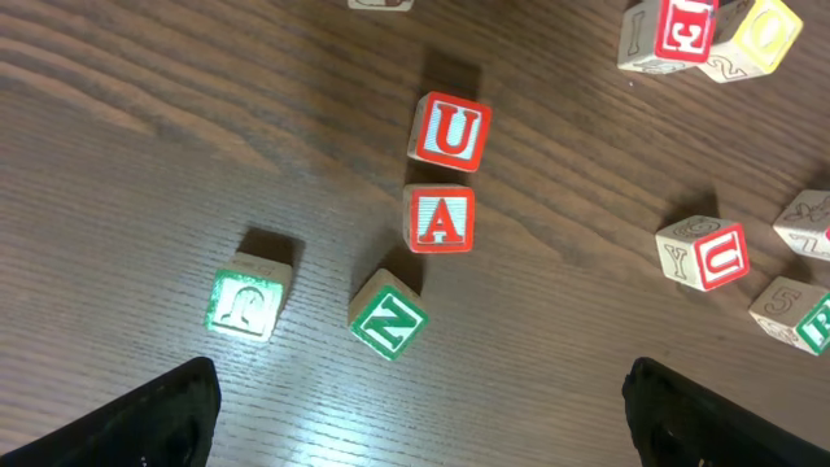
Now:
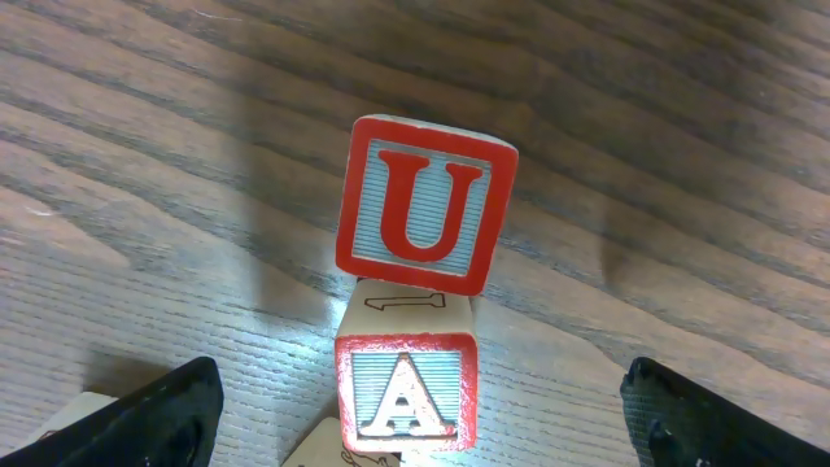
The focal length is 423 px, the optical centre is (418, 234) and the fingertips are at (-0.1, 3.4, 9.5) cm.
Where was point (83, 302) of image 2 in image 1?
[248, 196]
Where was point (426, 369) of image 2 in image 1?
[451, 207]
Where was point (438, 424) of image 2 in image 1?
[455, 237]
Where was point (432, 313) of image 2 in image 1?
[452, 184]
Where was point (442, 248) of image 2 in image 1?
[461, 147]
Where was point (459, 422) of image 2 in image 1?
[464, 236]
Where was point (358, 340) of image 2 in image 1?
[423, 191]
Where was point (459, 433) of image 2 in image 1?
[463, 242]
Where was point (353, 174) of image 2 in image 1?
[426, 115]
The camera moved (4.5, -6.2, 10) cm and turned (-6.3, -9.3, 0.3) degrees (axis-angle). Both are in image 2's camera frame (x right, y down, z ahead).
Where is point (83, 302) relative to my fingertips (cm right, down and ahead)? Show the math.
In image 1: (248, 196)
Lens distortion: small
With the camera's turn undone = (248, 196) rotated by (6.3, 9.3, -0.3) degrees = (321, 152)
Disparity in x = 321 - 83 = 238 px
Pixels from centre = 321 - 418 = -97 px
Depth = (focal length · move right - pixels from centre · move ahead) / disparity = (423 · 4.5 - (-97) · 10) / 238 = (1903.5 - (-970)) / 238 = 2873.5 / 238 = 12.1 cm
Right of the camera = (x - centre x) · depth / focal length = (83 - 418) · 12.1 / 423 = -9.6 cm
Down from the camera = (y - centre y) · depth / focal length = (302 - 234) · 12.1 / 423 = 1.9 cm
From the fingertips = (right, down, depth) - fingertips = (-9.6, 1.9, 12.1) - (-0.1, 3.4, 9.5) = (-9.5, -1.5, 2.6) cm
If I closed now, would that point be between the fingertips? no
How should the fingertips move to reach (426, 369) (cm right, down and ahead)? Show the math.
In image 1: (451, 207)
Lens distortion: small
With the camera's turn undone = (451, 207) rotated by (6.3, 9.3, -0.3) degrees = (522, 158)
Disparity in y = 158 - 369 = -211 px
Pixels from centre = 158 - 234 = -76 px
Depth = (focal length · move down - pixels from centre · move ahead) / disparity = (423 · (-6.2) - (-76) · 10) / (-211) = (-2622.6 - (-760)) / (-211) = -1862.6 / (-211) = 8.8 cm
Right of the camera = (x - centre x) · depth / focal length = (426 - 418) · 8.8 / 423 = 0.2 cm
Down from the camera = (y - centre y) · depth / focal length = (369 - 234) · 8.8 / 423 = 2.8 cm
From the fingertips = (right, down, depth) - fingertips = (0.2, 2.8, 8.8) - (-0.1, 3.4, 9.5) = (0.3, -0.6, -0.7) cm
If I closed now, would that point be between the fingertips? yes
